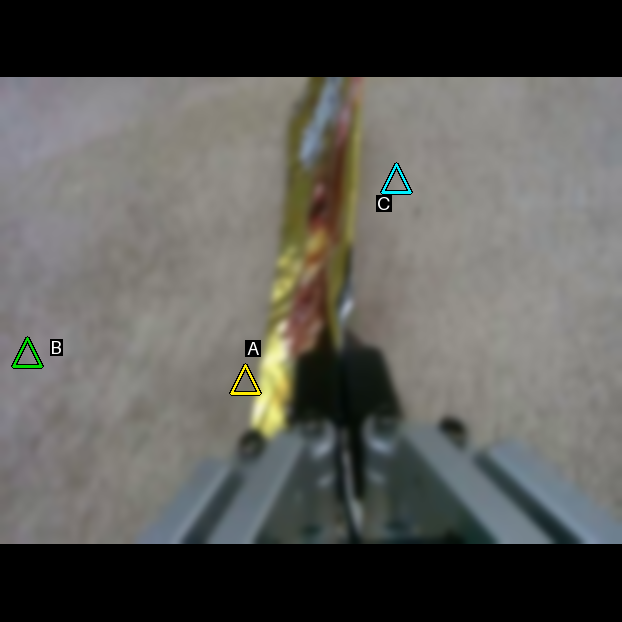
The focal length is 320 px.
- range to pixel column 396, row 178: 0.203m
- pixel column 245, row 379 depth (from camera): 0.144m
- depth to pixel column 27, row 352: 0.149m
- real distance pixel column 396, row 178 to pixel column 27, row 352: 0.209m
